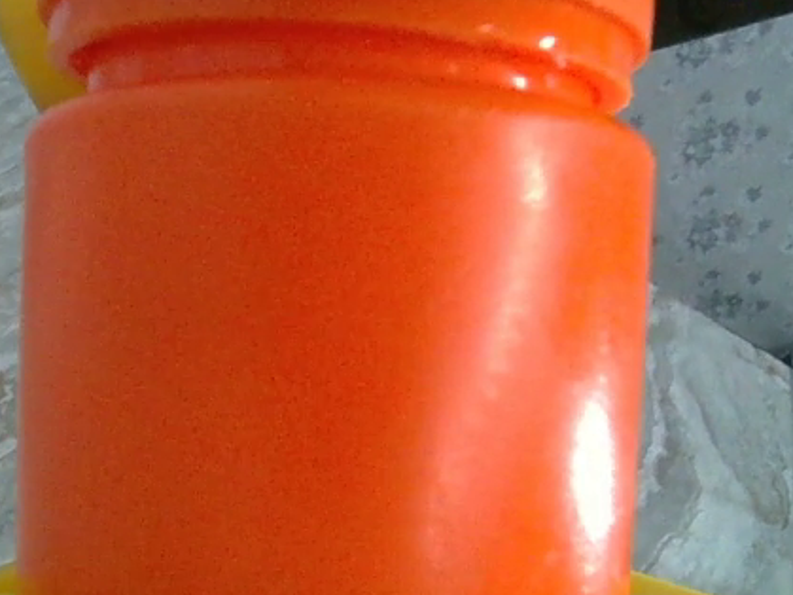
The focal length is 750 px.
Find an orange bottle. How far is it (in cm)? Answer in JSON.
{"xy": [339, 226], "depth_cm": 4.7}
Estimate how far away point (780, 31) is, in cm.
54.0
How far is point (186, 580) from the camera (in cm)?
5.1
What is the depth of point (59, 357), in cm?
5.5
